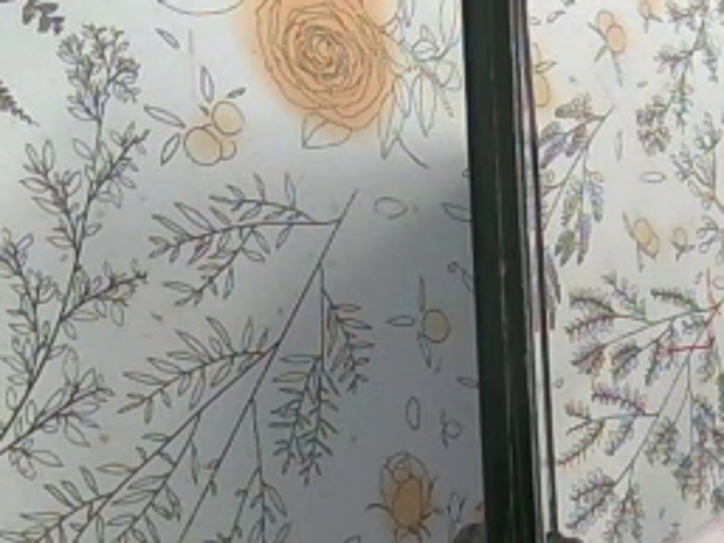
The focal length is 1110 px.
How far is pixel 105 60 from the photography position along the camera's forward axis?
260mm

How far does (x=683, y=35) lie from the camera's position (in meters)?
0.397

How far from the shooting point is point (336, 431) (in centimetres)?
27.5

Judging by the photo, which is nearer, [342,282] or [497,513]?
[497,513]

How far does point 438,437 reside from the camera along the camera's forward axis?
0.293 metres

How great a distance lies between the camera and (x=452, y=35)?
0.326m

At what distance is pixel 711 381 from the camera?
14.57 inches

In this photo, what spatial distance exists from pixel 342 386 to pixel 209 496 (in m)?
0.046

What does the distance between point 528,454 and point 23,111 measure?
0.172 m

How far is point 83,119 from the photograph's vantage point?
254mm

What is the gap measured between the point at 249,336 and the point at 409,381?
0.157 feet

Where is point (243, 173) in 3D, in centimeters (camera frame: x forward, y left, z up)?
(27.5, 2.7, 2.3)

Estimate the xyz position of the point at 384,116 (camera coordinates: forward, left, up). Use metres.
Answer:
(0.305, -0.007, 0.041)

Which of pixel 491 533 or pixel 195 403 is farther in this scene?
pixel 195 403

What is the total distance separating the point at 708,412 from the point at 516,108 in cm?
28.0

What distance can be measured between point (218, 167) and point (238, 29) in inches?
1.42

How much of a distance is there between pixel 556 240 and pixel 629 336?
1.64 inches

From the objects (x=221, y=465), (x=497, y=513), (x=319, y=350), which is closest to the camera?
(x=497, y=513)

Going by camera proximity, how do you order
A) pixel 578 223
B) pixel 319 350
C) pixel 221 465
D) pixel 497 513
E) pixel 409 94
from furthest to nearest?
pixel 578 223 > pixel 409 94 > pixel 319 350 > pixel 221 465 > pixel 497 513

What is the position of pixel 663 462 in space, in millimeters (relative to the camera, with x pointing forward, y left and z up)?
(347, -98, -62)

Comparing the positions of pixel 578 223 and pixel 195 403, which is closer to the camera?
pixel 195 403

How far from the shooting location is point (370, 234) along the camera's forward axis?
0.294m

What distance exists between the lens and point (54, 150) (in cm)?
24.9
